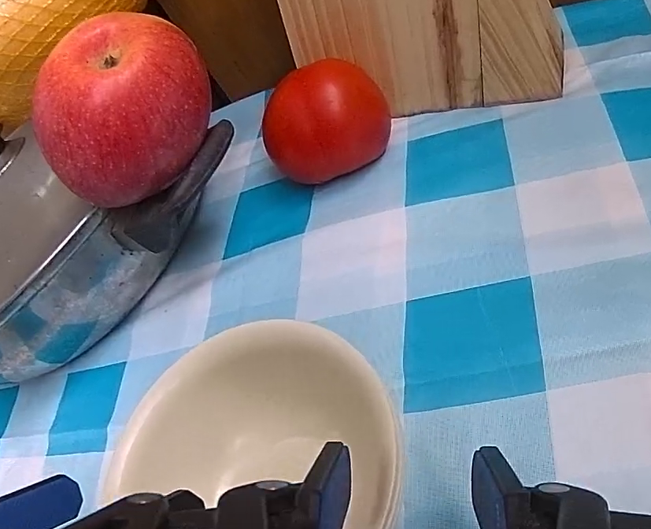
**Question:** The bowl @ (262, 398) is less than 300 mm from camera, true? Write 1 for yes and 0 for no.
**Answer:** 1

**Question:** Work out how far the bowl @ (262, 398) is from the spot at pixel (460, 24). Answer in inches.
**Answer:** Approximately 8.7 in

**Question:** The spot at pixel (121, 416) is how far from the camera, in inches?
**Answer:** Approximately 11.9 in

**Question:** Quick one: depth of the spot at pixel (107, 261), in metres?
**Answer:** Approximately 0.297 m

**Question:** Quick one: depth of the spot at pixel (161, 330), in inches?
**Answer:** Approximately 13.0 in

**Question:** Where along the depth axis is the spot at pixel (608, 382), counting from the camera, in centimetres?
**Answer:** Approximately 19.5 cm

